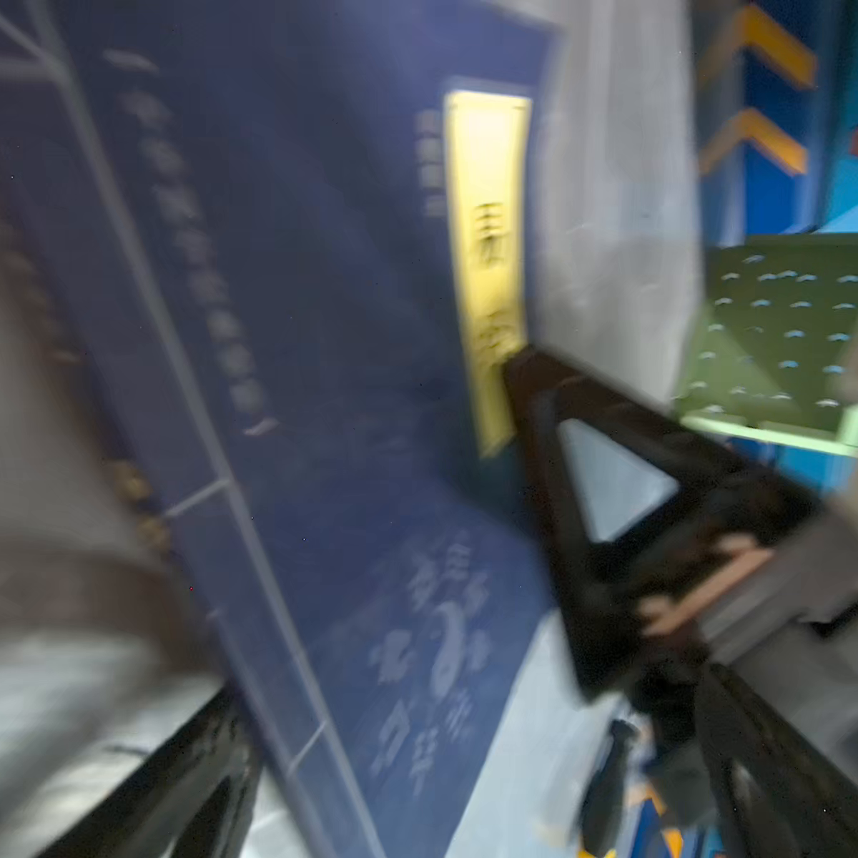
State the distance between the gripper fingertips and the yellow label.
13.0 cm
